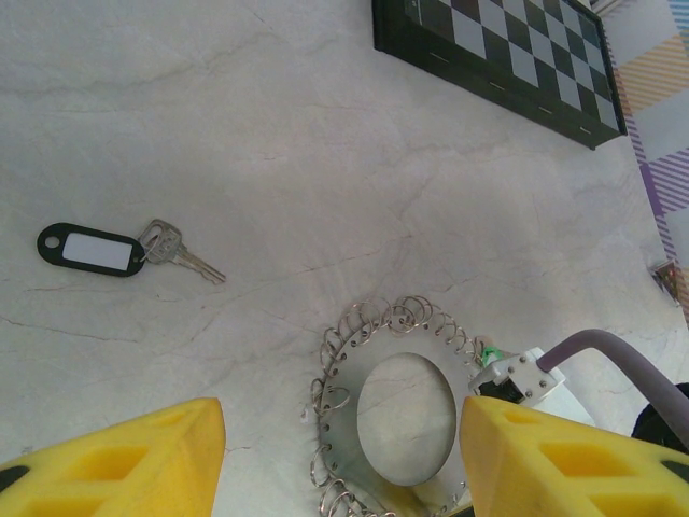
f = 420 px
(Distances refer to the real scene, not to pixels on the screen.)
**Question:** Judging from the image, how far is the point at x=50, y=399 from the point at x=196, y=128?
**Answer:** 16.9 centimeters

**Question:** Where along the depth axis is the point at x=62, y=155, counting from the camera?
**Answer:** I'd say 22.1 centimeters.

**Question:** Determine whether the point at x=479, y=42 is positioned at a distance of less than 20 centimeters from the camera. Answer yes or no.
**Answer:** no

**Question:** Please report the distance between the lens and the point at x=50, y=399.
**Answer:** The camera is 19.3 centimeters from the point at x=50, y=399.

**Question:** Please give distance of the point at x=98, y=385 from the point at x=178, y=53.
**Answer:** They're about 20.6 centimeters apart.

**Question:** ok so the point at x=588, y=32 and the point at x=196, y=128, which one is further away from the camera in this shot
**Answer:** Probably the point at x=588, y=32.

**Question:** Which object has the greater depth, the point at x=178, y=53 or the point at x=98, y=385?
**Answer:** The point at x=178, y=53, it's more distant.

